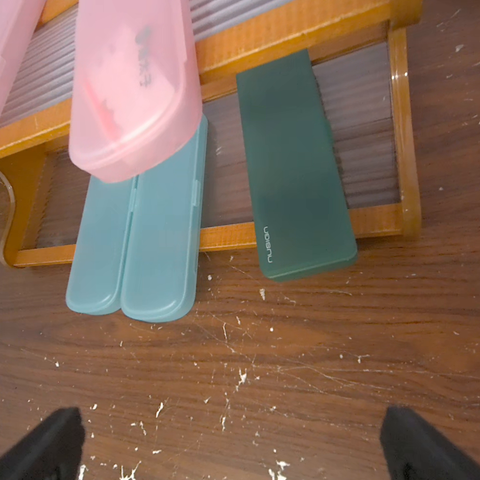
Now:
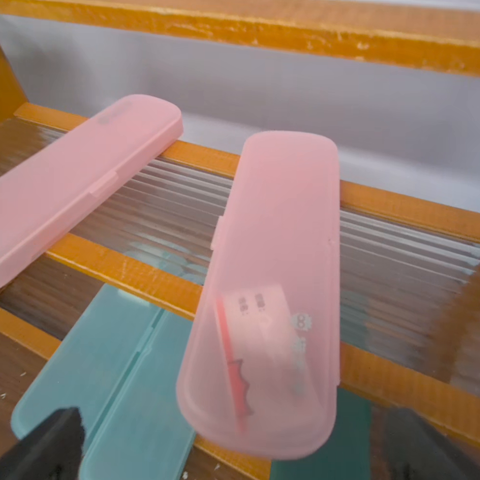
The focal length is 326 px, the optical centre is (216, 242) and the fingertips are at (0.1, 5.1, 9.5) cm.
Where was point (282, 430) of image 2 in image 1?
[140, 119]
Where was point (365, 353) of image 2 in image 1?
[227, 30]
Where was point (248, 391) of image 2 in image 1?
[113, 115]
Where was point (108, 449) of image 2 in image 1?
[134, 284]
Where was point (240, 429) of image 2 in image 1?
[115, 143]
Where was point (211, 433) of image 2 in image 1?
[97, 161]
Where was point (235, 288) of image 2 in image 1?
[92, 55]
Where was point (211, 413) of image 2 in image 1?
[94, 150]
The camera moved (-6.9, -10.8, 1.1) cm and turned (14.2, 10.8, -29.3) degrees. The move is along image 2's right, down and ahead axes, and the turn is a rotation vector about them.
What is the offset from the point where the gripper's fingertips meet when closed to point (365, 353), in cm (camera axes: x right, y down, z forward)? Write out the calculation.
In image 1: (227, 30)
Lens distortion: small, but non-square pixels can throw off triangulation
Depth ≈ 17.4 cm
Right of the camera ≈ 7.9 cm
Down from the camera ≈ 5.5 cm
From the fingertips = (right, down, depth) − fingertips = (7.9, 5.5, 17.4) − (0.1, 5.1, 9.5) = (7.8, 0.4, 7.9) cm
Between the fingers? no
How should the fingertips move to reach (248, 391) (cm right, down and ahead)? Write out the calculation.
In image 1: (113, 115)
Lens distortion: small
Corrected for the turn = (113, 115) rotated by (-14.2, -10.8, 29.3) degrees = (111, 146)
Shift in y = 146 − 391 = -245 px
Pixels from centre = 146 − 242 = -96 px
Depth = (focal length × move down − pixels from centre × move ahead) / shift = (326 × (-10.8) − (-96) × 1.1) / (-245) = (-3520.8 − (-105.6)) / (-245) = -3415.2 / (-245) = 13.9 cm
Right of the camera ≈ 1.3 cm
Down from the camera ≈ 5.9 cm
From the fingertips = (right, down, depth) − fingertips = (1.3, 5.9, 13.9) − (0.1, 5.1, 9.5) = (1.2, 0.8, 4.4) cm
Between the fingers? no
